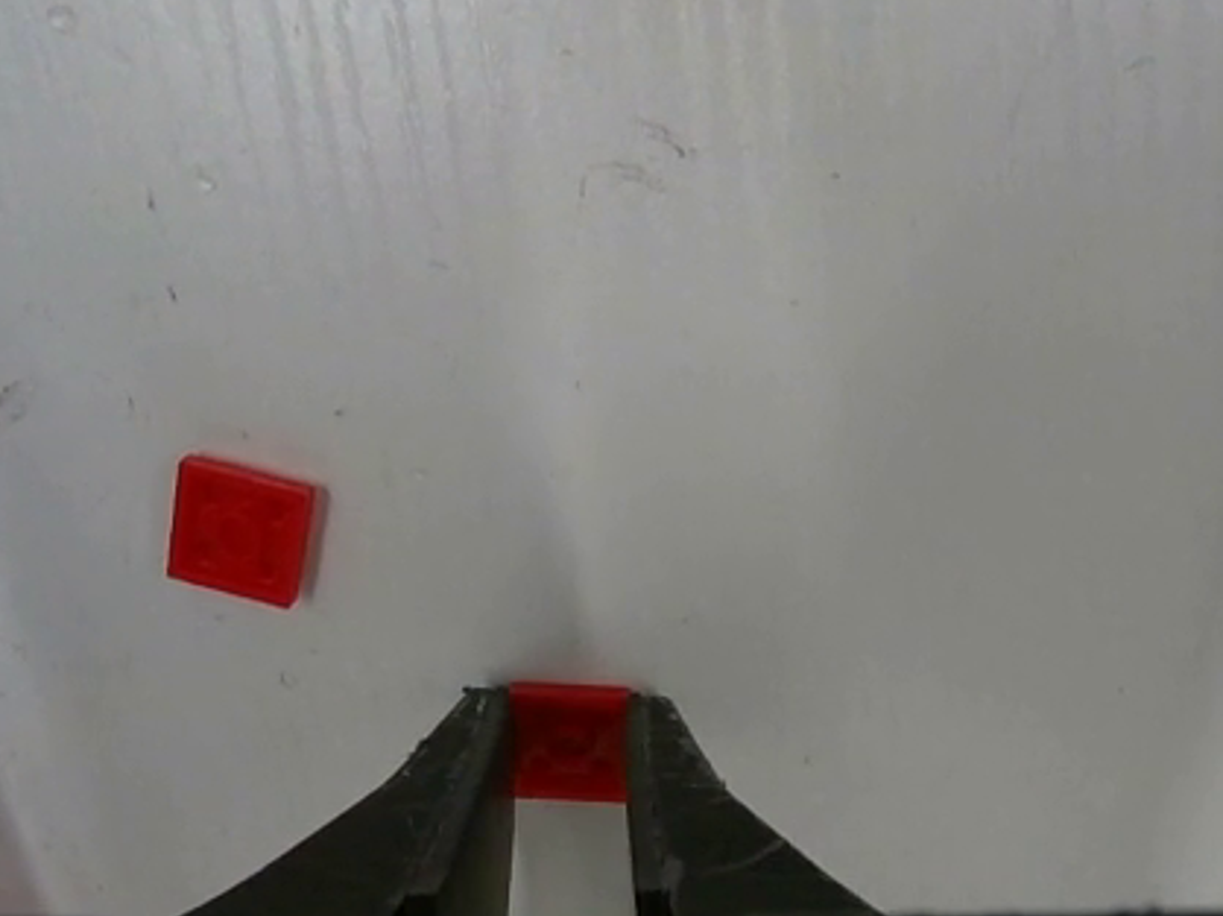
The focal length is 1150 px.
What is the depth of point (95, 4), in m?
0.119
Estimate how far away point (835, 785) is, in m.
0.152
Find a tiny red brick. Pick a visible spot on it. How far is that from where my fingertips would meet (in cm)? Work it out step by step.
Where the fingertips would meet: pixel (566, 720), depth ~ 14.9 cm
Tiny red brick: pixel (241, 519), depth ~ 13.8 cm
Ahead = object depth - fingertip depth = 13.8 - 14.9 = -1.1 cm
Right of the fingertips ~ -3.9 cm
Down from the fingertips ~ -2.5 cm
Distance = sqrt(ahead**2 + right**2 + down**2) = sqrt((-1.1)**2 + (-3.9)**2 + (-2.5)**2) = 4.8 cm
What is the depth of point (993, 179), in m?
0.120
